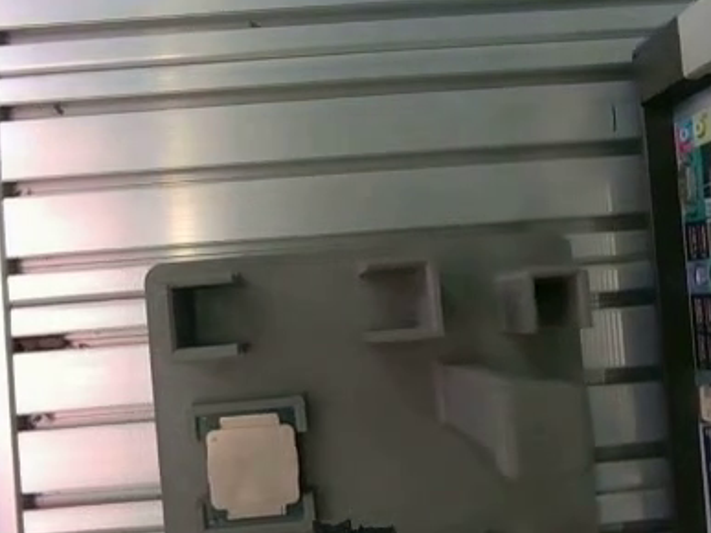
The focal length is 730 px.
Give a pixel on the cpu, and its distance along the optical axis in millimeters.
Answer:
(252,469), 343 millimeters

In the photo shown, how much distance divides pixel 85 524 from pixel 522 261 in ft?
0.849

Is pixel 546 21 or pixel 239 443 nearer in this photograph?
pixel 239 443

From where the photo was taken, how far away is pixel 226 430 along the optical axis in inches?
13.51

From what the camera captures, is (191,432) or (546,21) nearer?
(191,432)

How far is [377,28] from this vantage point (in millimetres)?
383

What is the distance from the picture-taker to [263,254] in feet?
1.213

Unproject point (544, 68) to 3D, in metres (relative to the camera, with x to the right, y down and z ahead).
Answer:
(0.099, -0.104, 0.390)

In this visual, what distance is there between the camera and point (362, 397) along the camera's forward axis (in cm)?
36.5

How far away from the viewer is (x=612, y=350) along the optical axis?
38.4cm

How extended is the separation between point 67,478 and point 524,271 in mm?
247

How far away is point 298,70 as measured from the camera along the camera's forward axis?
0.378 meters

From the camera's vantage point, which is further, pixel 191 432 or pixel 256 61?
pixel 256 61

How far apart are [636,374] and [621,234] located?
0.073 metres

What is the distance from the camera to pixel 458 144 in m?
0.383

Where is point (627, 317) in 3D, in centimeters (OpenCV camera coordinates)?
(14.1, 2.6, 38.6)

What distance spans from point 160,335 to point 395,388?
0.121 metres

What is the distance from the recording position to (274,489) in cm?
34.4
